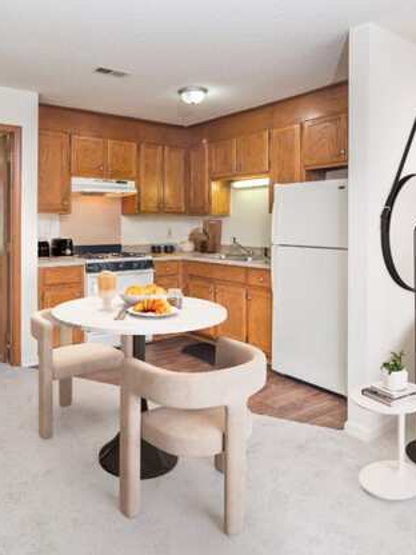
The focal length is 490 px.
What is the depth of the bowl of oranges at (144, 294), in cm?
266.6
